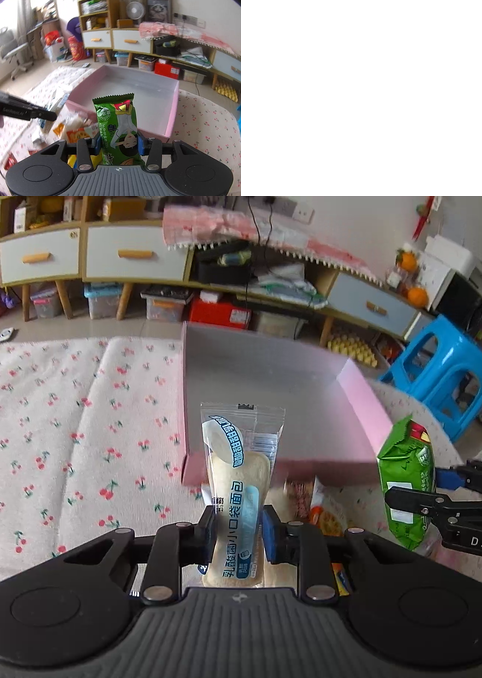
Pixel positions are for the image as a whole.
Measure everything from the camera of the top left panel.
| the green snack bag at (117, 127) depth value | 115 millimeters |
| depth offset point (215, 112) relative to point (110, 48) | -844 millimeters |
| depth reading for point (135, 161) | 112 millimeters |
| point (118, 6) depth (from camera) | 888 millimeters |
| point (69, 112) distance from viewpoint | 283 millimeters |
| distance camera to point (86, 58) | 1442 millimeters |
